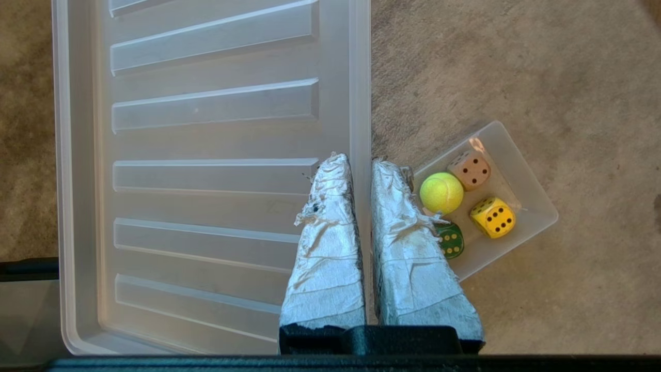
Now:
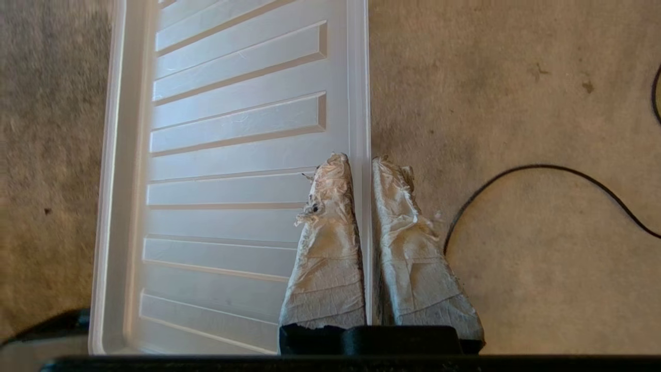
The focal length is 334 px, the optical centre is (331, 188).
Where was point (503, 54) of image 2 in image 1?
[546, 129]
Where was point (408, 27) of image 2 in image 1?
[458, 89]
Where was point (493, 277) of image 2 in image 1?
[508, 348]
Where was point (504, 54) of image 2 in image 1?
[548, 130]
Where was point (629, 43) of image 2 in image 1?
out of view
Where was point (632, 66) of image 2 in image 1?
out of view
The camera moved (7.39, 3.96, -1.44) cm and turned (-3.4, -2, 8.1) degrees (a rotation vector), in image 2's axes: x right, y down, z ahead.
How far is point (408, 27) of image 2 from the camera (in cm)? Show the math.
Match in image 1: (458, 89)
Lens distortion: small
Without the rotation = (458, 89) rotated by (3.4, 2, -8.1) degrees = (457, 47)
Shift in x = 457 - 408 = 49 px
Pixels from centre = 457 - 331 = 126 px
Depth = (focal length * move right - pixels from centre * move ahead) / shift = (334 * 7.39 - 126 * (-1.44)) / 49 = (2468.26 - (-181.44)) / 49 = 2649.7 / 49 = 54.1 cm
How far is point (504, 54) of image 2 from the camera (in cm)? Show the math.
Match in image 1: (548, 130)
Lens distortion: small
Without the rotation = (548, 130) rotated by (3.4, 2, -8.1) degrees = (556, 76)
Shift in x = 556 - 504 = 52 px
Pixels from centre = 556 - 331 = 225 px
Depth = (focal length * move right - pixels from centre * move ahead) / shift = (334 * 7.39 - 225 * (-1.44)) / 52 = (2468.26 - (-324)) / 52 = 2792.26 / 52 = 53.7 cm
